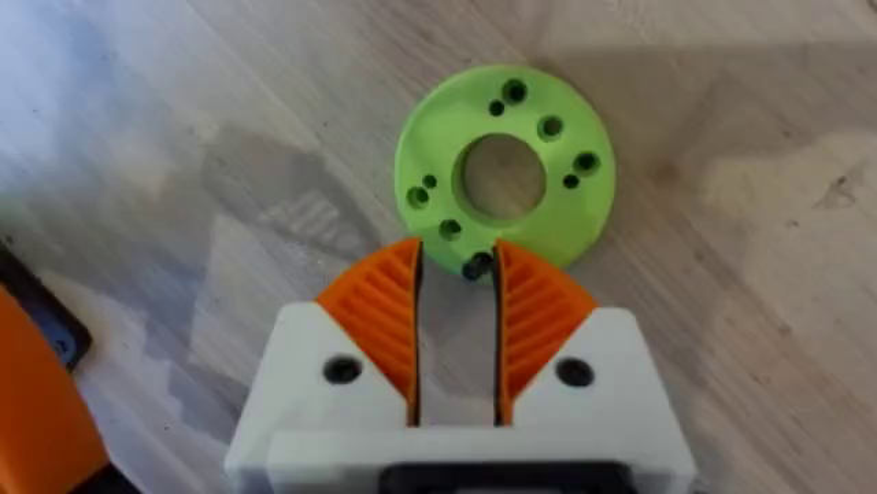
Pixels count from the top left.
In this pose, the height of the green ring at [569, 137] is 1.9 cm.
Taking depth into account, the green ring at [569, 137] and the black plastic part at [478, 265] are 6.3 cm apart.
